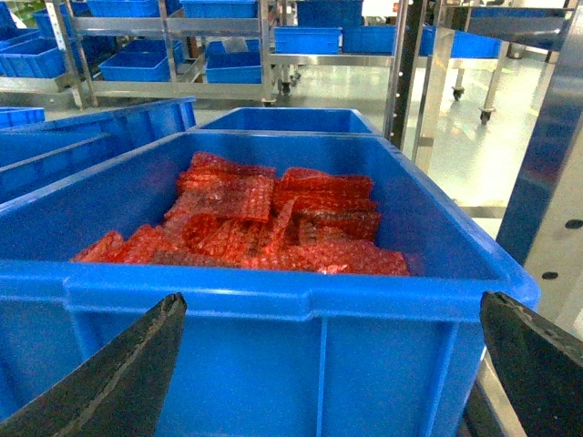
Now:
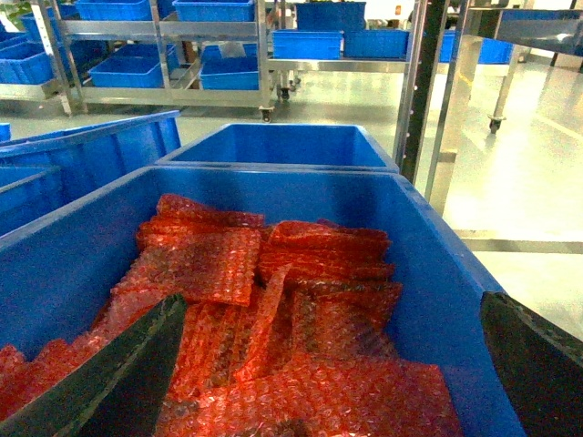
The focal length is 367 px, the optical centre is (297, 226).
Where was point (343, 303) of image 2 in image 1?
[337, 228]
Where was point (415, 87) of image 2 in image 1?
[400, 73]
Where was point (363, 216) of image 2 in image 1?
[353, 171]
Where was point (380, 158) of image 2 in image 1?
[368, 129]
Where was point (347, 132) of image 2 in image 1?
[343, 115]
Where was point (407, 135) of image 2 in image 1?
[394, 114]
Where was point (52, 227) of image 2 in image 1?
[128, 161]
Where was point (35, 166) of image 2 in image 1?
[91, 133]
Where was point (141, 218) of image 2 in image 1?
[179, 169]
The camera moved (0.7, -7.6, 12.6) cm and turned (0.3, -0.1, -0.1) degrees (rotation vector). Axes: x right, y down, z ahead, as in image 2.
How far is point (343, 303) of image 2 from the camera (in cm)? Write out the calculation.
Same point in image 1: (337, 228)
Lens distortion: small
Corrected for the turn = (337, 228) rotated by (-0.3, 0.1, 0.1) degrees = (338, 230)
Disparity in y = 230 - 303 = -73 px
Pixels from centre = 230 - 226 = 4 px
Depth = (focal length * move down - pixels from centre * move ahead) / disparity = (367 * (-7.6) - 4 * 12.6) / (-73) = (-2789.2 - 50.4) / (-73) = -2839.6 / (-73) = 38.9 cm
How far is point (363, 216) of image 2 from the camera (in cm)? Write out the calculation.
Same point in image 1: (353, 171)
Lens distortion: small
Corrected for the turn = (353, 171) rotated by (-0.3, 0.1, 0.1) degrees = (354, 173)
Disparity in y = 173 - 216 = -43 px
Pixels from centre = 173 - 226 = -53 px
Depth = (focal length * move down - pixels from centre * move ahead) / disparity = (367 * (-7.6) - (-53) * 12.6) / (-43) = (-2789.2 - (-667.8)) / (-43) = -2121.4 / (-43) = 49.3 cm
